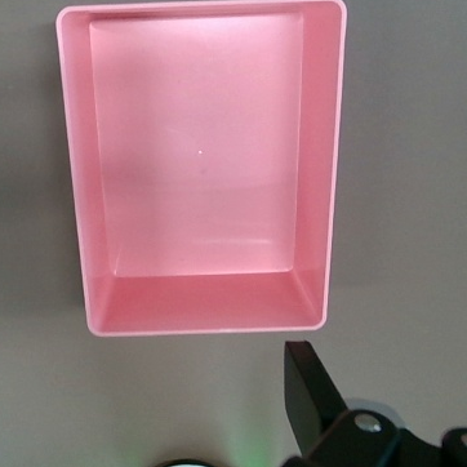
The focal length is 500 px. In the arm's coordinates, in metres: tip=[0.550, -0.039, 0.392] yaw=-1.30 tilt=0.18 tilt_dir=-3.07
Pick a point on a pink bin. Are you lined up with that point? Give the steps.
Pink bin: pixel (203, 102)
Where the gripper would land: (169, 118)
Error right in the picture: about 0.036 m
Error up in the picture: about 0.017 m
Picture right, in the arm's axes = (cos(yaw), sin(yaw)) = (cos(-1.30), sin(-1.30)) = (0.267, -0.964)
Picture up, in the arm's axes = (-sin(yaw), cos(yaw)) = (0.964, 0.267)
Move = error right * picture right + error up * picture up = 0.036 * (0.267, -0.964) + 0.017 * (0.964, 0.267) = (0.026, -0.030) m
Goal = tip + move = (0.550, -0.039) + (0.026, -0.030) = (0.576, -0.069) m
Distance to move = sqrt(0.026^2 + (-0.030)^2) = 0.040 m
Lined up (within 0.02 m)? 0.040 >= 0.02, so no
